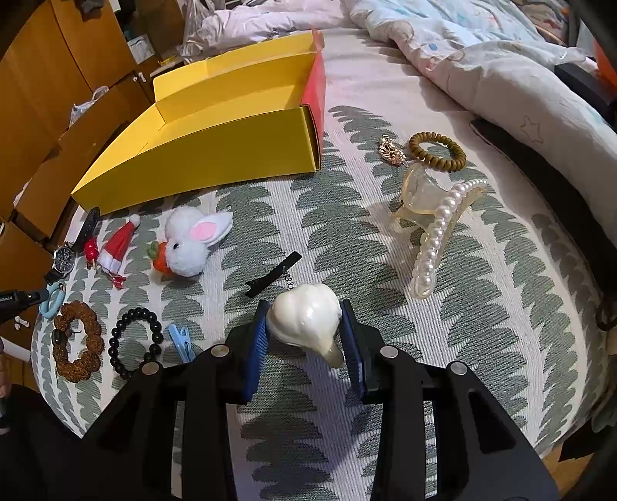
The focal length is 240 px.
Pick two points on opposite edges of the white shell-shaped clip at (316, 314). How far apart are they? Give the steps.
Physical span ≈ 3.0 cm
Opposite edges: (300, 347), (330, 288)
Span in the image = sqrt((330 - 300)^2 + (347 - 288)^2) = 66 px
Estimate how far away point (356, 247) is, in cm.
14.9
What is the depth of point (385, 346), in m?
0.078
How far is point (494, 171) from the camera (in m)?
0.173
